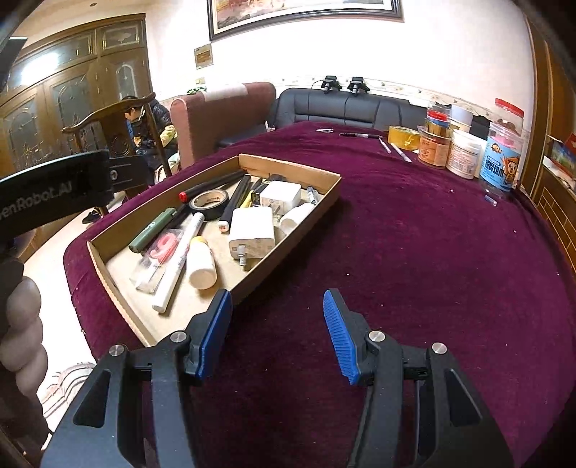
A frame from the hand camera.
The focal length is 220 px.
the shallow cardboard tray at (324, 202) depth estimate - 258 mm
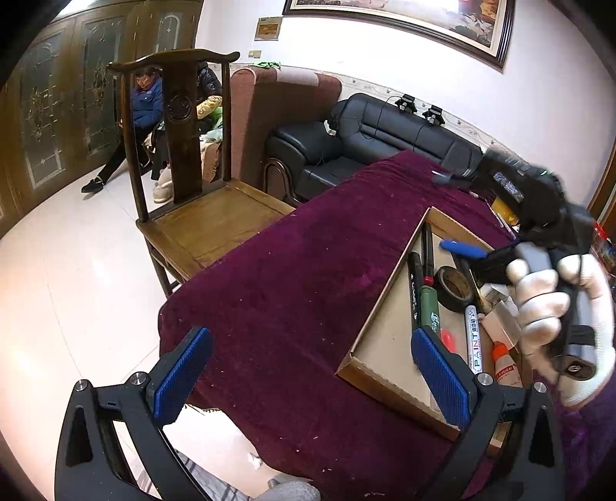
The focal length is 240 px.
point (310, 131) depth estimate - 1313 mm
